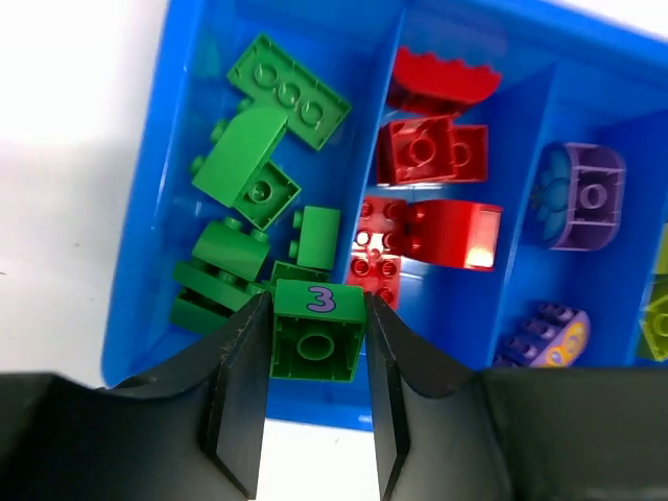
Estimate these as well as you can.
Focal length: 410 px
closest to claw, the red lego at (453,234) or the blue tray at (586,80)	The red lego.
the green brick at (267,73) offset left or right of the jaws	Left: 30 millimetres.
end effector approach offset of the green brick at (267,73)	133 millimetres.
